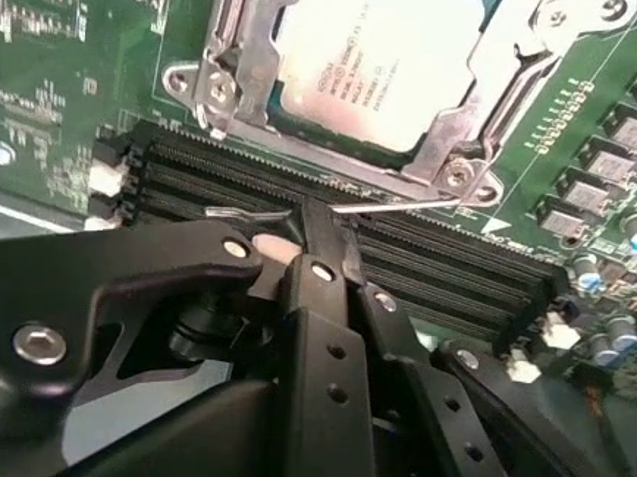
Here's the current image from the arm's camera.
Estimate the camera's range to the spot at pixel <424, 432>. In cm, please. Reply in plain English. It's 8.8 centimetres away.
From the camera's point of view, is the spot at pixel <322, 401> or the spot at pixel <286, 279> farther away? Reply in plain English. The spot at pixel <286, 279> is farther.
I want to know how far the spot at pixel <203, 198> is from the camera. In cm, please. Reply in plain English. Approximately 18.7 centimetres.
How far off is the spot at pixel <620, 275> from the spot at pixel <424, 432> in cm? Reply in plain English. Around 13.3 centimetres.
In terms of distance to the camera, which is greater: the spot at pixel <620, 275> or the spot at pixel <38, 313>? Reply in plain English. The farther one is the spot at pixel <620, 275>.
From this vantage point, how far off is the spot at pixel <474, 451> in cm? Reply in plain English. Maybe 8.7 centimetres.
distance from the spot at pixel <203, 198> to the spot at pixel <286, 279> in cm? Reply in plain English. About 8.0 centimetres, straight-line.
